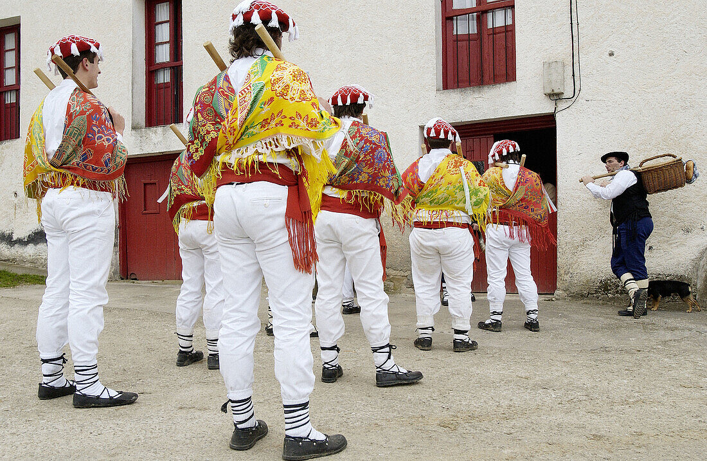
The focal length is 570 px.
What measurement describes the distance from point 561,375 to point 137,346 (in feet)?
11.2

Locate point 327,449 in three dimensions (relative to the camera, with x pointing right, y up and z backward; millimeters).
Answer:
(-113, -950, -2488)

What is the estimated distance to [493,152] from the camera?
19.3 ft

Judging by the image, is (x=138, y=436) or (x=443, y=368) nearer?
(x=138, y=436)

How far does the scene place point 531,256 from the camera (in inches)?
322

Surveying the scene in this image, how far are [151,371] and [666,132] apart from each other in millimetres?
6425

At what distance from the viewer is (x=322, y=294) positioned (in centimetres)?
378

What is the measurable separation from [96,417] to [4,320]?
367 centimetres

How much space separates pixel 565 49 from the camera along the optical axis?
24.5ft

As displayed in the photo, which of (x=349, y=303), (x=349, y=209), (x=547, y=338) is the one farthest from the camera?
(x=349, y=303)

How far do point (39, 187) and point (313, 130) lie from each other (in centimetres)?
201

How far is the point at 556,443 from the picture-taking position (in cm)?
259

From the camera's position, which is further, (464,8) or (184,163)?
(464,8)

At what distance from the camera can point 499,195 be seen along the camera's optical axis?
5.79 m

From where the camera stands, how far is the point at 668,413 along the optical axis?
118 inches

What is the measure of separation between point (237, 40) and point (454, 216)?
2.49m

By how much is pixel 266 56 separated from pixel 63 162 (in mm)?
1499

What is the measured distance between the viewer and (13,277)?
9508 millimetres

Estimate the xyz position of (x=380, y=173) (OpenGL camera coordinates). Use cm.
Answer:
(17, 37, -374)

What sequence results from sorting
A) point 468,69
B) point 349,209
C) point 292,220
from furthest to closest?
1. point 468,69
2. point 349,209
3. point 292,220

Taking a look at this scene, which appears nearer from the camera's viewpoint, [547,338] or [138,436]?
[138,436]

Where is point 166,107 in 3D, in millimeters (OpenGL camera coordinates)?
(-3414, 2256, -10461)

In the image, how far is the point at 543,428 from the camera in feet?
9.18
